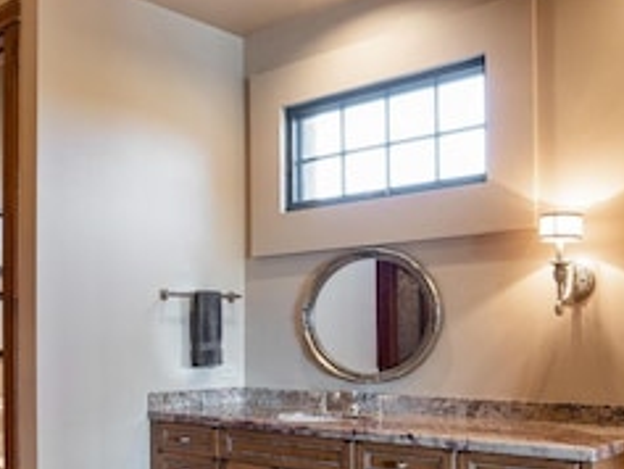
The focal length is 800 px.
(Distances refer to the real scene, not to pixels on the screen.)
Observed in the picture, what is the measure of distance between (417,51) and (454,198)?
742 mm

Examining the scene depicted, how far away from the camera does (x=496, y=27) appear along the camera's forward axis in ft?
12.1

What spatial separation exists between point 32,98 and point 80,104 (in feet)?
0.74

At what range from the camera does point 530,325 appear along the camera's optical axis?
351 cm

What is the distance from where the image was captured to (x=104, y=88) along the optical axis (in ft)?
12.8

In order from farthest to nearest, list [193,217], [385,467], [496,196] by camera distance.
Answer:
[193,217]
[496,196]
[385,467]

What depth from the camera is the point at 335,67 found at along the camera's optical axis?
4.23 m

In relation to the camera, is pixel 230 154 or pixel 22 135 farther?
pixel 230 154

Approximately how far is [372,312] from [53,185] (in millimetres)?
1645

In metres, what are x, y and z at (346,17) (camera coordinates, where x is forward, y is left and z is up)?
(4.27, -0.16, 1.10)

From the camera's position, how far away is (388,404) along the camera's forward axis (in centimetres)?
388

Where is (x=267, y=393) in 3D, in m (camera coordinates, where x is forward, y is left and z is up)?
(4.35, 0.25, -0.89)

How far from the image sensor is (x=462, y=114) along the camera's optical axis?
12.6ft

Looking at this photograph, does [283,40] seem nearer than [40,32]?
No

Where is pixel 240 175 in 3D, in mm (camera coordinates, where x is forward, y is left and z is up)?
(4584, 415, 323)

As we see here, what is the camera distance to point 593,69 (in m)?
3.47

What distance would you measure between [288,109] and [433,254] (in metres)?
1.21

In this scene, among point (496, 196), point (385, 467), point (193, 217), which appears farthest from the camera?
point (193, 217)

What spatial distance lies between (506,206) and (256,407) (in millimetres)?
1661

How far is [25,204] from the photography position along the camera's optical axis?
3.60m

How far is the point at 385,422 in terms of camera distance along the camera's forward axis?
135 inches

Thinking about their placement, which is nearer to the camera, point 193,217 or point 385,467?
point 385,467

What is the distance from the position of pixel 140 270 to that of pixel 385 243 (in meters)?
1.22
